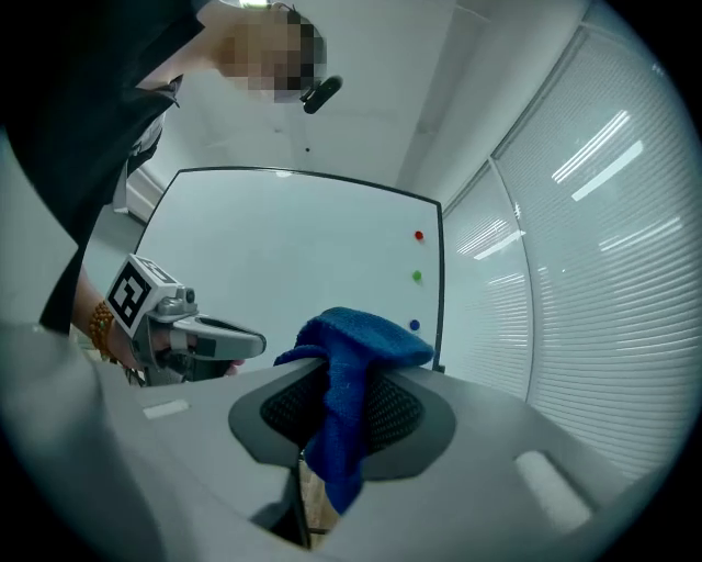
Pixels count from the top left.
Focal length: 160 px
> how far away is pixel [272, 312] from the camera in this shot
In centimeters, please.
40
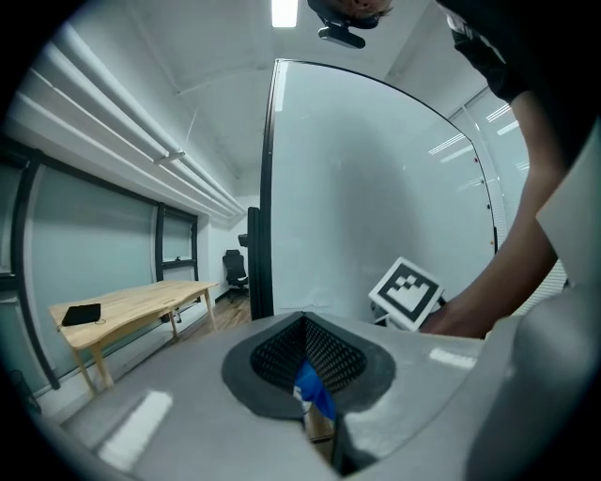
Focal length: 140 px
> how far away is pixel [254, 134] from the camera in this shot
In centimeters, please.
205
